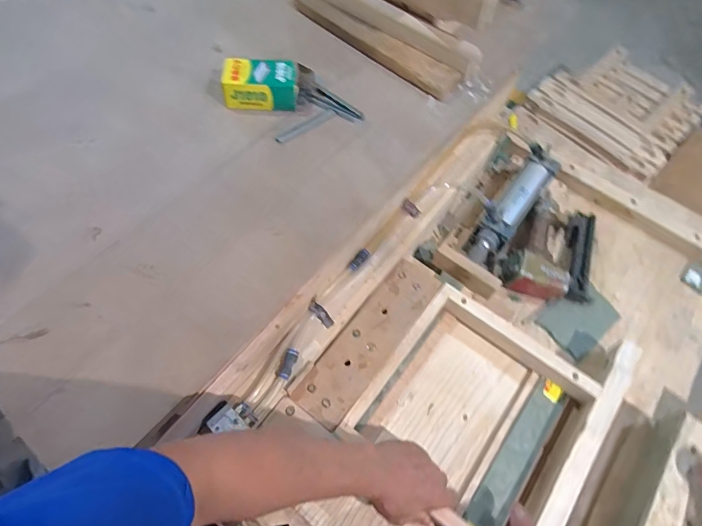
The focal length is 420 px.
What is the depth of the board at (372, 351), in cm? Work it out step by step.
Opposite edges: (428, 267), (309, 415)
Actual span ≈ 28.6 cm
Apparent span = √((428 − 309)² + (415 − 267)²) = 190 px
Distance = focal length × actual span / apparent span = 420 × 28.6 / 190 = 63.2 cm
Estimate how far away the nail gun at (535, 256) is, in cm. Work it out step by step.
Opposite edges: (546, 196), (546, 301)
Actual span ≈ 19.4 cm
Apparent span = 301 − 196 = 105 px
Distance = focal length × actual span / apparent span = 420 × 19.4 / 105 = 77.6 cm
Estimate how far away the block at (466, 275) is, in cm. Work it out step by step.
Opposite edges: (436, 250), (496, 291)
Actual span ≈ 12.3 cm
Apparent span = √((496 − 436)² + (291 − 250)²) = 73 px
Distance = focal length × actual span / apparent span = 420 × 12.3 / 73 = 70.8 cm
